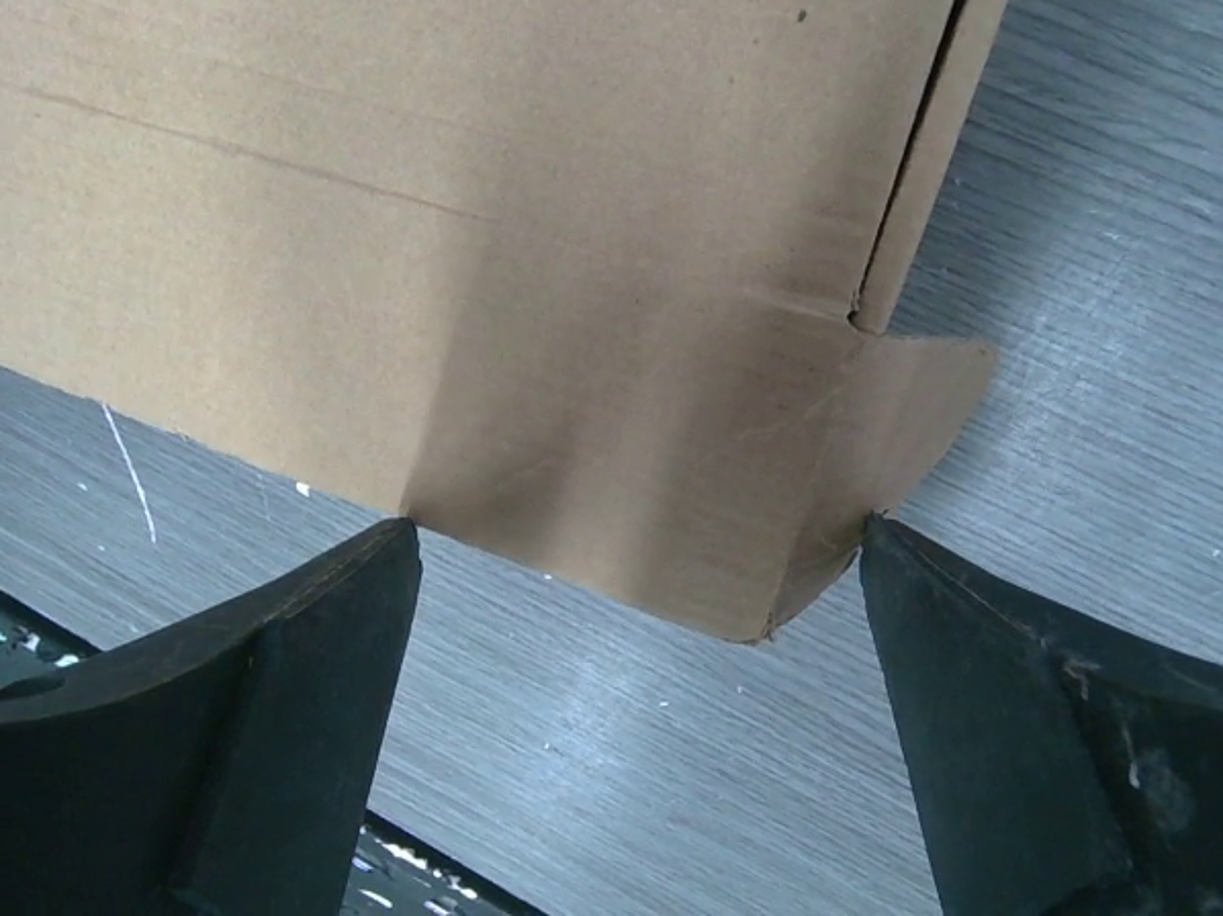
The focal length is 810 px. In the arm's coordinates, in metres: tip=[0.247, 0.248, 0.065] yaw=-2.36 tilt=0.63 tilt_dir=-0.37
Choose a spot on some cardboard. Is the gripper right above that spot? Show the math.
Cardboard: at (483, 236)
Where the gripper would land: (631, 530)
Error right in the image ≈ -0.017 m
Error up in the image ≈ 0.054 m
Image right, in the arm's axes = (cos(yaw), sin(yaw)) = (cos(-2.36), sin(-2.36)) = (-0.710, -0.704)
Image up, in the arm's axes = (-sin(yaw), cos(yaw)) = (0.704, -0.710)
Move = error right * image right + error up * image up = -0.017 * (-0.710, -0.704) + 0.054 * (0.704, -0.710) = (0.050, -0.026) m
Goal = tip + move = (0.247, 0.248) + (0.050, -0.026) = (0.297, 0.222) m
Distance to move = sqrt(0.050^2 + (-0.026)^2) = 0.056 m
Lined up (within 0.02 m)? 0.056 >= 0.02, so no
